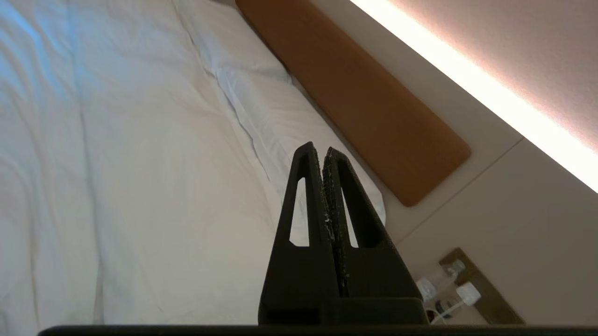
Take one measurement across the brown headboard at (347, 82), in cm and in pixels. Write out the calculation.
True size ≈ 32.3 cm
Edges: (320, 107), (374, 59)
Size in the image = sqrt((374 - 320)^2 + (107 - 59)^2) = 72 px
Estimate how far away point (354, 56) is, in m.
1.271
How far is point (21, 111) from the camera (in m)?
0.673
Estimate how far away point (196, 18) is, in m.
1.562
